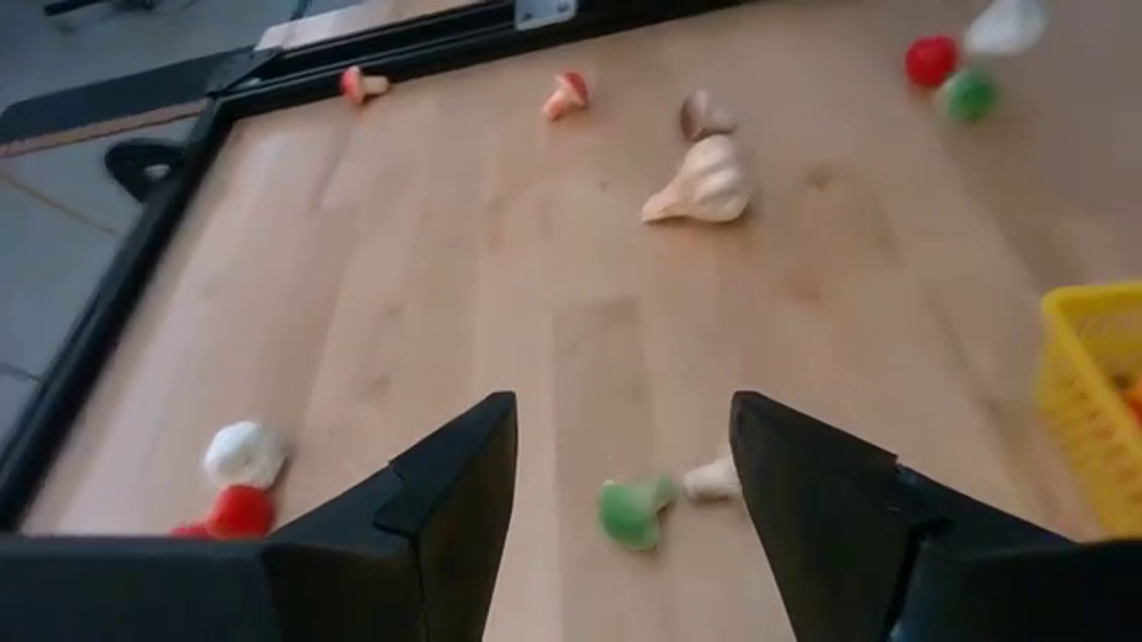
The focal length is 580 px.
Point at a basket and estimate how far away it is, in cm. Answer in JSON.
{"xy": [1092, 312], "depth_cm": 20.8}
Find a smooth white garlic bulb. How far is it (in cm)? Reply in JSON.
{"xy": [703, 195], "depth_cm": 31.4}
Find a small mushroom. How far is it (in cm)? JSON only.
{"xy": [363, 86], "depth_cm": 49.3}
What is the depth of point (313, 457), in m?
0.301
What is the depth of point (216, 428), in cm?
32.5
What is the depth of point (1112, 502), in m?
0.198
